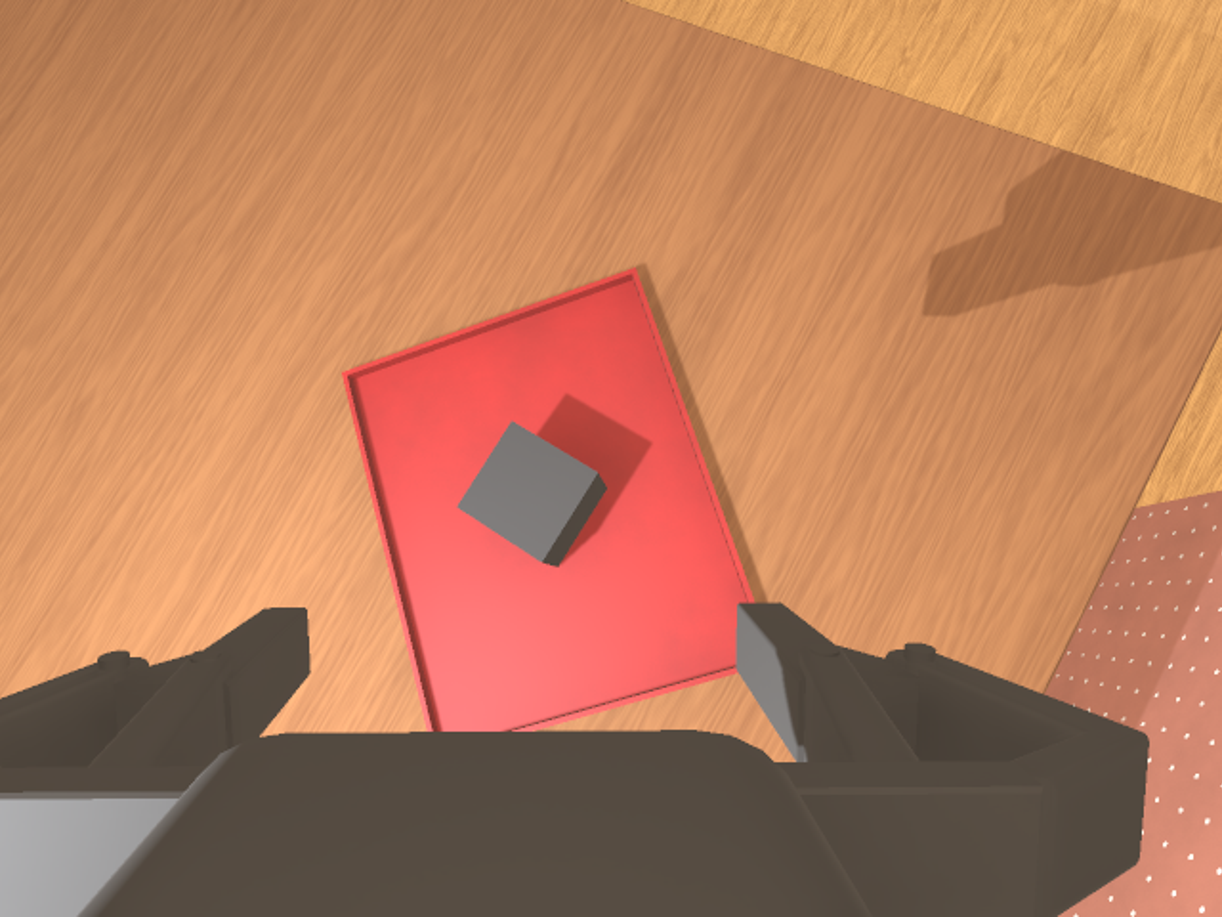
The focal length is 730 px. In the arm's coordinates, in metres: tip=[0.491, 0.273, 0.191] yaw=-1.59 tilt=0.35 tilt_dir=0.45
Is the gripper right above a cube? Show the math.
Cube: at (533, 495)
Going straight down, the gripper lands at: (619, 614)
Gap right in the image ~ -0.040 m
Gap up in the image ~ 0.064 m
Image right, in the arm's axes = (cos(yaw), sin(yaw)) = (cos(-1.59), sin(-1.59)) = (-0.019, -1.000)
Image up, in the arm's axes = (-sin(yaw), cos(yaw)) = (1.000, -0.019)
Move = gap right * image right + gap up * image up = -0.040 * (-0.019, -1.000) + 0.064 * (1.000, -0.019) = (0.065, 0.039) m
Goal = tip + move = (0.491, 0.273) + (0.065, 0.039) = (0.556, 0.312) m
Length of the move = sqrt(0.065**2 + 0.039**2) = 0.076 m
Lined up (within 0.02 m)? 0.076 >= 0.02, so no
